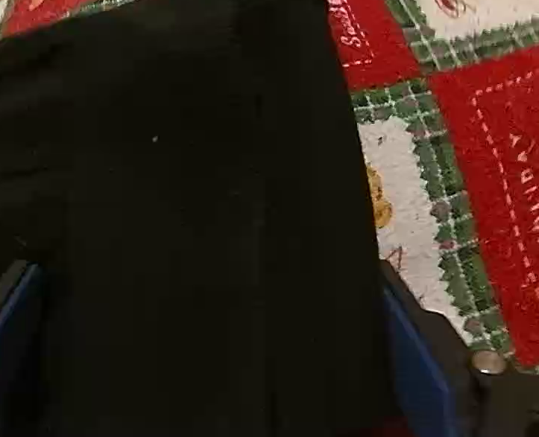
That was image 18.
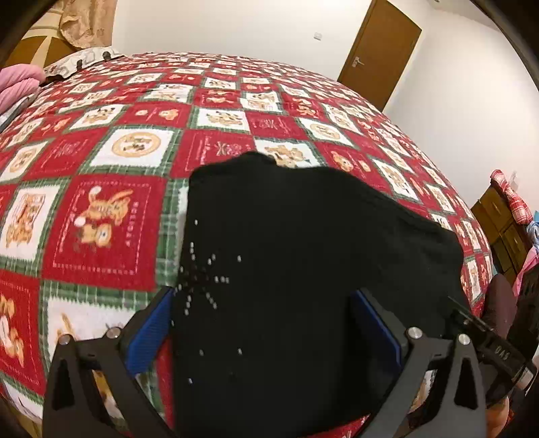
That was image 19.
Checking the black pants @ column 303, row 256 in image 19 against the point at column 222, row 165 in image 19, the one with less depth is the black pants @ column 303, row 256 in image 19.
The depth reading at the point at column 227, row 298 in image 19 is 9.5 centimetres.
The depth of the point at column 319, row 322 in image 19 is 9.8 centimetres.
